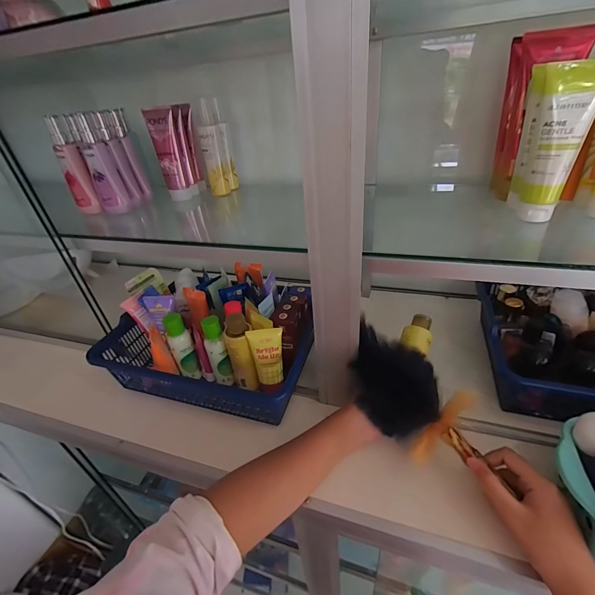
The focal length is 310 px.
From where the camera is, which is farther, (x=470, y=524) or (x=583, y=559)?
(x=470, y=524)

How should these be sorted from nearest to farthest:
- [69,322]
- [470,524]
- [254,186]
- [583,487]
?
[583,487] < [470,524] < [254,186] < [69,322]

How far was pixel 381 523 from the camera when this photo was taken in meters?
0.36

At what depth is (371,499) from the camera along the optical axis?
0.38 meters

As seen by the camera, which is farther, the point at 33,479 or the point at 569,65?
the point at 33,479

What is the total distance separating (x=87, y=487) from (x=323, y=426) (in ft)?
4.28

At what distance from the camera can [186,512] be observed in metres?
0.32

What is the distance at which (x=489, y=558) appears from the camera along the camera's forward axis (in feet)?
1.05

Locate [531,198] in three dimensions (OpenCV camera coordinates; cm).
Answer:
(28.5, -12.1, 37.9)

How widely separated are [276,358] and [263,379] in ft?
0.15

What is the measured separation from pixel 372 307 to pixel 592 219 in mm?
385

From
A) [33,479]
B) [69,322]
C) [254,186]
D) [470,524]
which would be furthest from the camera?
[33,479]

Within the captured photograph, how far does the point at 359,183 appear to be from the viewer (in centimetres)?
29.3

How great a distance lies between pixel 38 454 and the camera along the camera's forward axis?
3.104 ft

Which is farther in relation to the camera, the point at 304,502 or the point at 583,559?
the point at 304,502

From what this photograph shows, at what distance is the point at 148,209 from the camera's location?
0.60m

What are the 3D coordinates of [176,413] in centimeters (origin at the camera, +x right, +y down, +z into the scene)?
(-42.3, 40.6, 109.6)

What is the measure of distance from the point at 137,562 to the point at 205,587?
0.07 meters

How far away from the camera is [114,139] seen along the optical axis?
530 mm

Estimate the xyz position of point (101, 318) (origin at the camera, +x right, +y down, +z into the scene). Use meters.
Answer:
(-0.354, 0.037, 0.564)

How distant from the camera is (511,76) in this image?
411 millimetres

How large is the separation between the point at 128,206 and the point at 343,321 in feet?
1.45

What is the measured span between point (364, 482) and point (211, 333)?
290 millimetres
